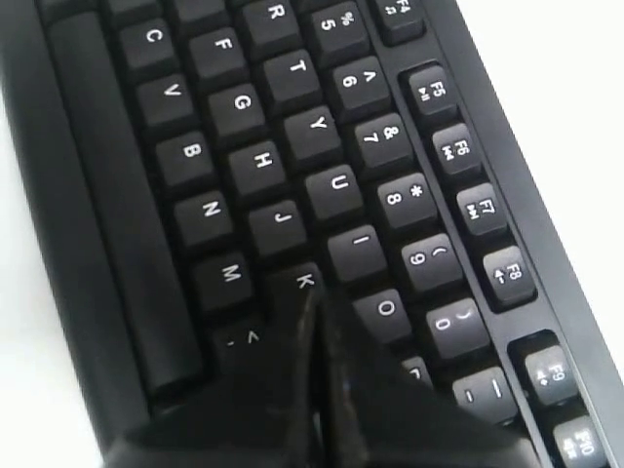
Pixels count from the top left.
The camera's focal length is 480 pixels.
- please estimate depth for the long space bar at pixel x=107, y=195
(in inches) A rough figure will do. Just the number.
= 6
- Can you tell how far the spot at pixel x=554, y=102 is from the camera? (in inches) A rough figure will do. Just the number.
= 7
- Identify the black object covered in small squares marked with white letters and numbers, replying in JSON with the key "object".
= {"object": "keyboard"}
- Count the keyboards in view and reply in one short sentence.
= There is one keyboard in view.
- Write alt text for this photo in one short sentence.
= A black keyboard lies at an angle on a white surface, with a dark gripper reaching in from the bottom.
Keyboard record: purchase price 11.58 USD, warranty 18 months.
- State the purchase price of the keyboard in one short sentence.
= The keyboard's purchase price is 11.58 USD.
